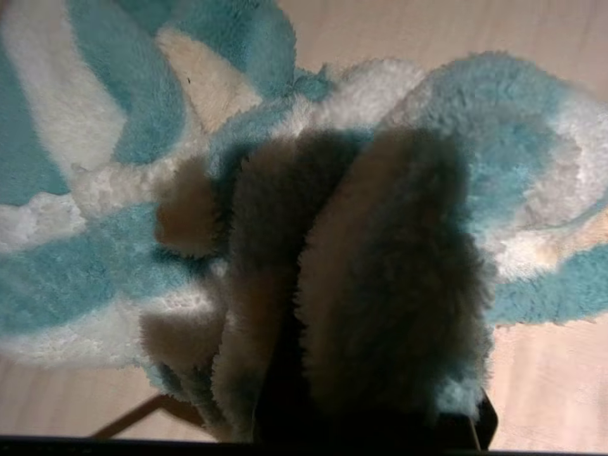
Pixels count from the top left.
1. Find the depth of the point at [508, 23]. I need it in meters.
0.182 meters
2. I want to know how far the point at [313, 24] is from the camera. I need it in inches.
7.3 inches
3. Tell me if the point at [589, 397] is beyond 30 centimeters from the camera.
no
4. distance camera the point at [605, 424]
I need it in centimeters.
17.4 centimeters
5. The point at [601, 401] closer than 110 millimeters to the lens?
no
